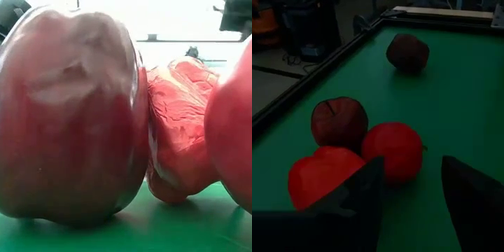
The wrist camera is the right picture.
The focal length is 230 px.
Operator: The red pepper seen at x=320, y=178 sits on which side of the fingers, left or right?
Robot: left
Operator: how much further forward from the jaw tips to the red pepper seen at x=320, y=178
Use cm. Just the number.
Robot: 7
Operator: my fingertips and the maroon apple seen at x=339, y=121: how far apart, in cm? Just the number.
Robot: 16
Operator: up or down in the picture so the gripper points at the red pepper seen at x=320, y=178
Robot: down
